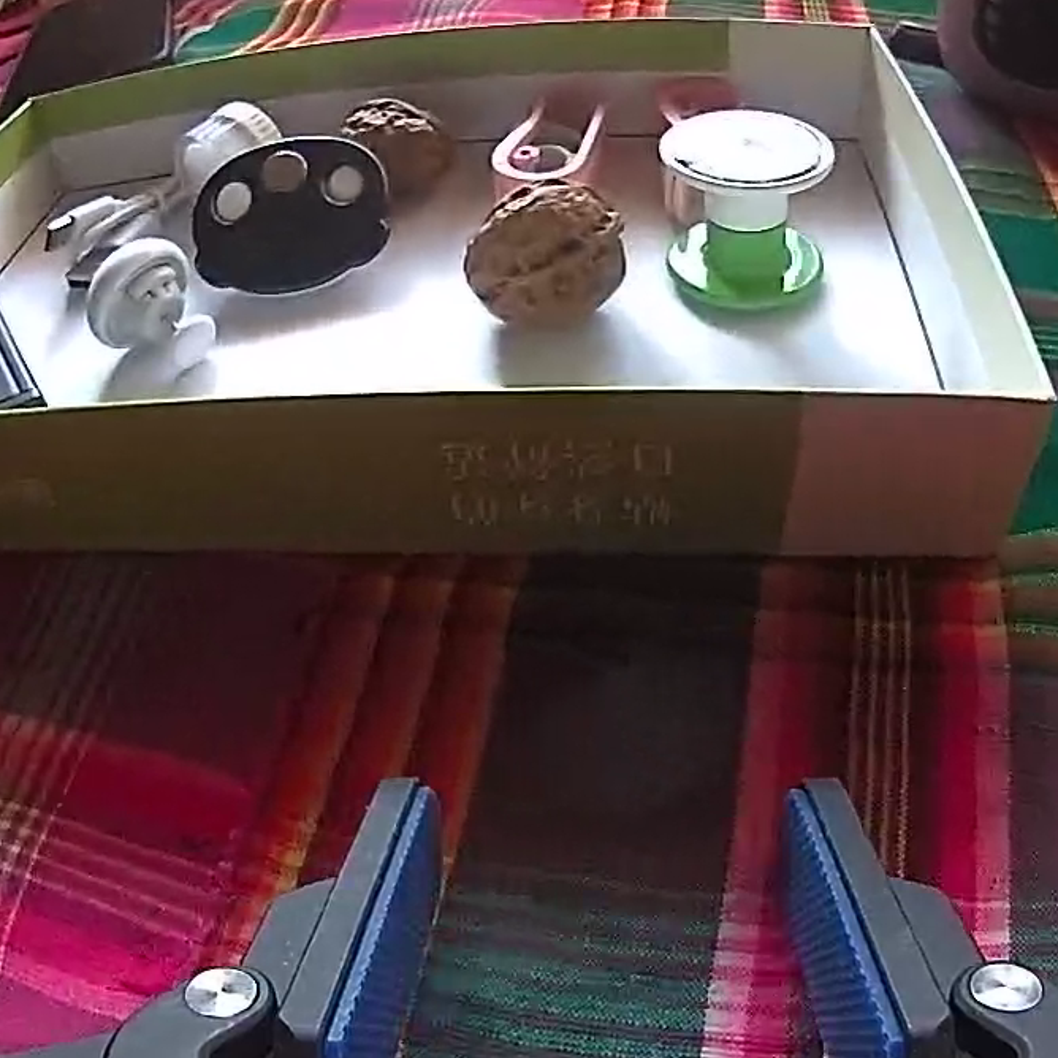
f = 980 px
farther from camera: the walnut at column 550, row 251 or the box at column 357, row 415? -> the walnut
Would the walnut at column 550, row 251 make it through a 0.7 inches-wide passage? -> nope
